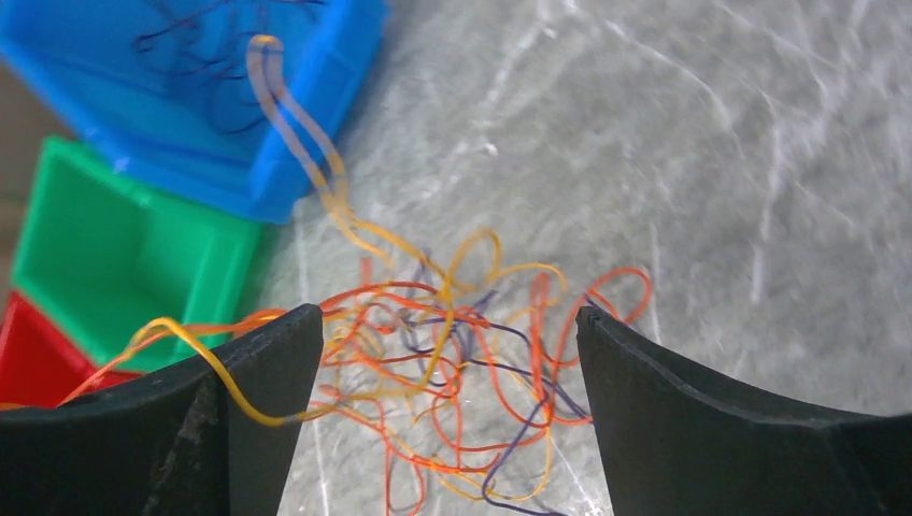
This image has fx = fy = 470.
In which direction and by how much should the end effector translate sideways to align with the blue bin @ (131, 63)?
Left: 27.2 centimetres

How far should the end effector advance along its axis to be level with the blue bin?
28.6 centimetres

